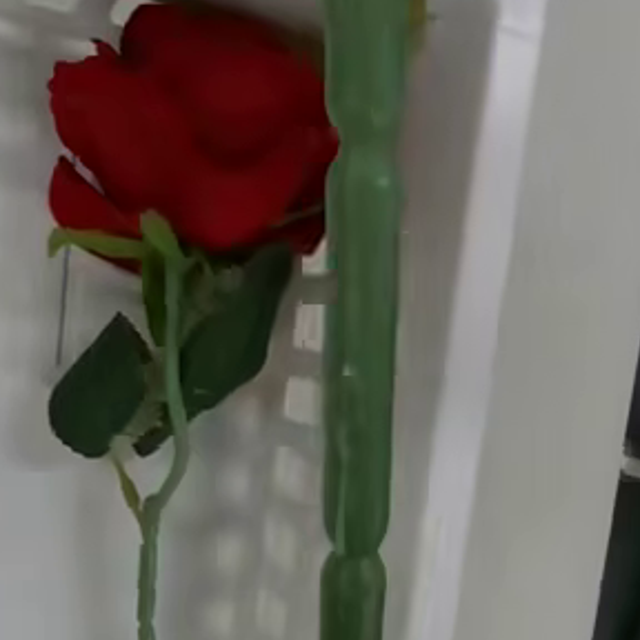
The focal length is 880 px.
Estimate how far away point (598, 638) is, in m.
1.45
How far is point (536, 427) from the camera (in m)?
0.38
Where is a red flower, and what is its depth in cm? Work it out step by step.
Position in the image: (194, 147)
Edge pixels: (173, 231), (211, 6)
Size in pixels = √((211 - 173)² + (231 - 6)²) = 228 px
Physical size ≈ 6.2 cm
Depth = focal length · physical size / size in pixels = 880 · 6.2 / 228 = 23.9 cm
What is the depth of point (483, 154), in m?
0.22
